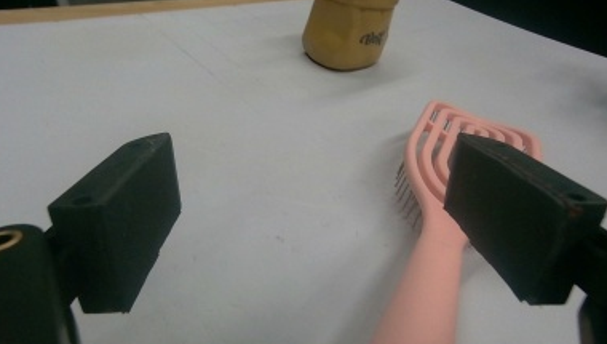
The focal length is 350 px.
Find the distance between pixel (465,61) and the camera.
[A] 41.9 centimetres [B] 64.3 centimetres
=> [A] 41.9 centimetres
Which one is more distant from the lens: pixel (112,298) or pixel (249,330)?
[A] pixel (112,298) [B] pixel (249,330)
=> [B] pixel (249,330)
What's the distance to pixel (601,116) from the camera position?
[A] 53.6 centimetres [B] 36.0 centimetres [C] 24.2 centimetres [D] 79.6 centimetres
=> [B] 36.0 centimetres
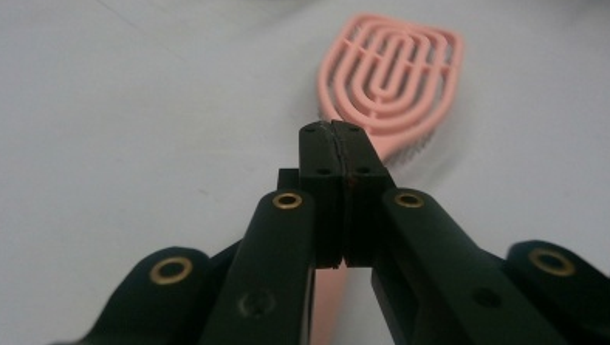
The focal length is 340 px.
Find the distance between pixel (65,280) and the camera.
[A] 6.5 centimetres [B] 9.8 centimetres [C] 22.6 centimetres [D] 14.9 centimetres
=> [D] 14.9 centimetres
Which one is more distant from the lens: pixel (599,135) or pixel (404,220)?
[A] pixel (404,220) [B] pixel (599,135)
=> [B] pixel (599,135)
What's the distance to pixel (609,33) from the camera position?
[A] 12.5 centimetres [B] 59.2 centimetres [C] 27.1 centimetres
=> [C] 27.1 centimetres
